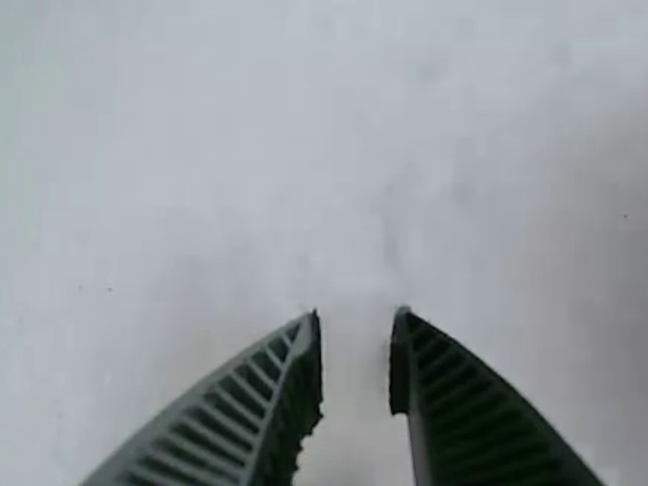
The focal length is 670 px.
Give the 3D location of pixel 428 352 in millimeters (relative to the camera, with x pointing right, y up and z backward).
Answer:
(19, -20, -124)

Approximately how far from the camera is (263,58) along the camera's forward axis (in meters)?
0.22

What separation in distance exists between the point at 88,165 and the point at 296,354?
0.16m

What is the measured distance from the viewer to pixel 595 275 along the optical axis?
5.83 inches

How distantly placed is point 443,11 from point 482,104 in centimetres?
3.6

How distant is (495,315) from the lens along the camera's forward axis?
156 millimetres

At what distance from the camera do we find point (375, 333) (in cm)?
16.9

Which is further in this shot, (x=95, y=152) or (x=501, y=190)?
(x=95, y=152)

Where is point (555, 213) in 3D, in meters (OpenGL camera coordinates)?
(0.055, 0.007, -0.157)

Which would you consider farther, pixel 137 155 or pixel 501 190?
pixel 137 155

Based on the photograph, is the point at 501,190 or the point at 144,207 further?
the point at 144,207

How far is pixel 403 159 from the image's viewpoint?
0.18m

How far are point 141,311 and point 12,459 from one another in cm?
6.0

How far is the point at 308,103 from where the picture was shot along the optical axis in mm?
205

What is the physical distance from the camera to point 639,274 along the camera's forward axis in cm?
14.4

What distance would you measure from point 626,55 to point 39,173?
8.08 inches

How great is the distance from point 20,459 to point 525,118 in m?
0.18

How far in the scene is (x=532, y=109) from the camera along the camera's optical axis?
16.9 cm

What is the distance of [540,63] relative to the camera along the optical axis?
0.17 metres

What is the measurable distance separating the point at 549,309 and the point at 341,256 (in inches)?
2.23

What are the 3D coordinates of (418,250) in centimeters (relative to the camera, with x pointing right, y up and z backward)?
(2.4, -0.2, -17.1)
